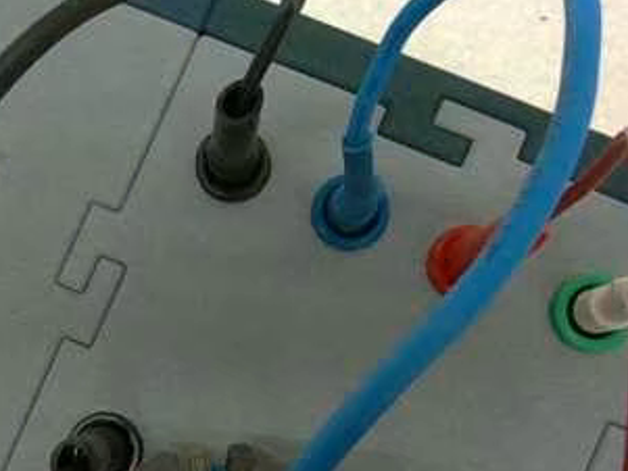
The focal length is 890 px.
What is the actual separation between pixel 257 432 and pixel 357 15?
0.478 ft

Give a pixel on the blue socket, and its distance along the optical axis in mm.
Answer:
(349, 238), 161 mm

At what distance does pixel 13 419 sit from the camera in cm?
15.1

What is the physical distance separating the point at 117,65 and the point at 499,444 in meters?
0.10

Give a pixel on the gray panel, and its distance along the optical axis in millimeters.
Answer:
(364, 336), 160 millimeters

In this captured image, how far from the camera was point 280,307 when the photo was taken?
159 mm

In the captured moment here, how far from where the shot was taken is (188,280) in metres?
0.16

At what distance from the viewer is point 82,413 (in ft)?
0.50

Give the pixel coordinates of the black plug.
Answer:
(97, 453)

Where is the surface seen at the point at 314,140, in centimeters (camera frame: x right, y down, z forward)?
(-0.1, -1.7, 16.5)

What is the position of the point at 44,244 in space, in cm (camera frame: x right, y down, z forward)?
(-4.9, 0.2, 15.8)

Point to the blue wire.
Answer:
(574, 57)

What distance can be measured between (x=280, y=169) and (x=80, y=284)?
0.137ft

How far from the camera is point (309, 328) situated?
0.16m

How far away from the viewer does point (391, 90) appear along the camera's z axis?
0.17 m

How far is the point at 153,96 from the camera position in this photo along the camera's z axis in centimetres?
16.4

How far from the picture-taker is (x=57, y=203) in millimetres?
159

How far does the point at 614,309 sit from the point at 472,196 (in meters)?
0.03
